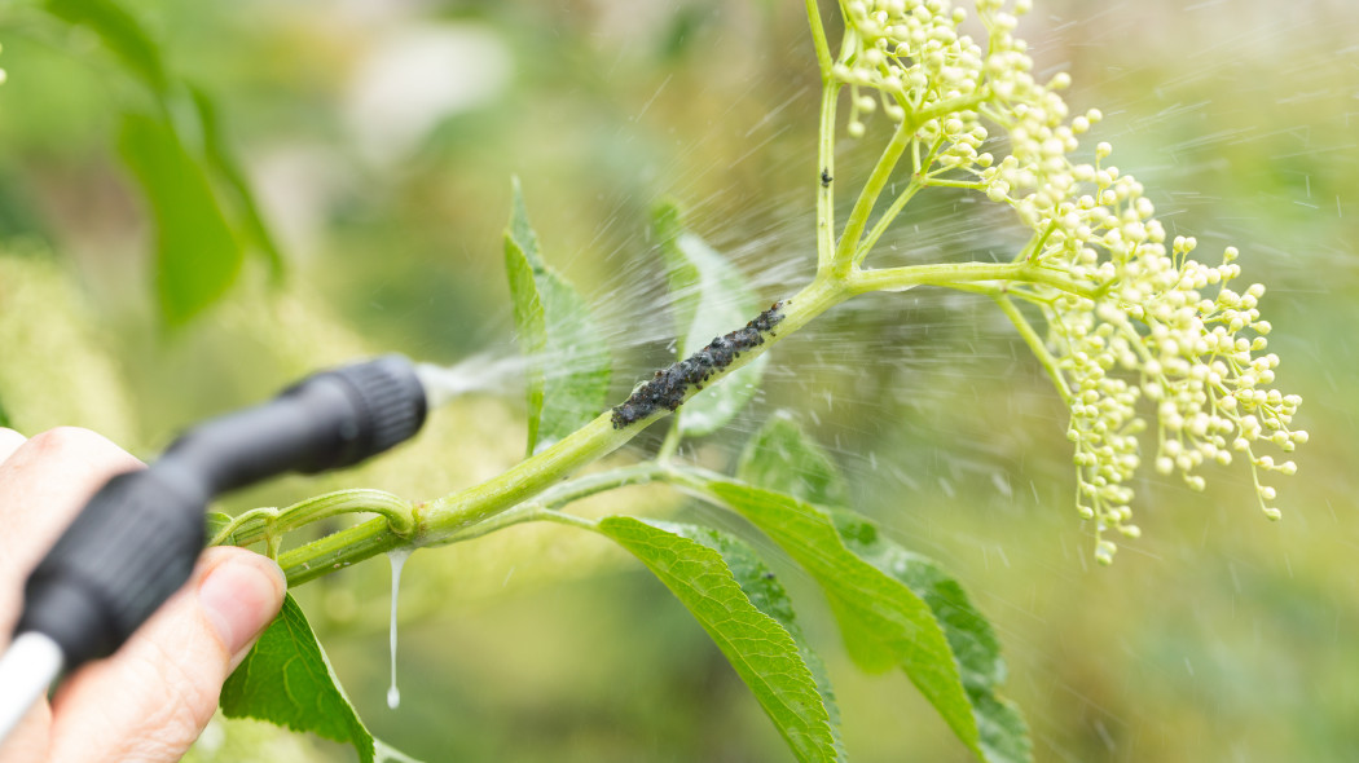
Would you say the blurred leaf at column 862, row 601 is behind the black spray nozzle, depth-wise, from the camera's view? Reply YES or NO.
Answer:
YES.
Give the depth of the green stem at column 962, row 276 relative to the camera. Measure in centimetres. Reply in plain English.
Answer:
The green stem at column 962, row 276 lies at roughly 26.7 cm from the camera.
How far is the plant stem at column 532, row 468 from where the picture was taken? Measure in centimetres. Reply in plain English.
Answer:
In this image, the depth of the plant stem at column 532, row 468 is roughly 25.7 cm.
Less than 13 cm from the camera: is that where the spot at column 289, row 441 is? Reply YES or NO.
Answer:
NO.
What's the distance to the spot at column 57, row 492 from the camera position? Measure in centimetres. Reply in plain English.
Answer:
The camera depth at the spot at column 57, row 492 is 25.2 cm.
How far into the scene is the spot at column 353, row 395, counting from the camera? Measure in centimetres. Reply in plain English.
Answer:
The distance between the lens and the spot at column 353, row 395 is 27.6 cm.
How far is the black spray nozzle at column 183, row 486 to the green stem at column 962, row 276? Measure in centimetres. Reply in plain English.
Answer:
Going straight from the black spray nozzle at column 183, row 486 to the green stem at column 962, row 276 covers 13.3 cm.
how about the spot at column 42, row 630, is it farther than 30 cm from the camera
Reply YES or NO.
Answer:
NO.
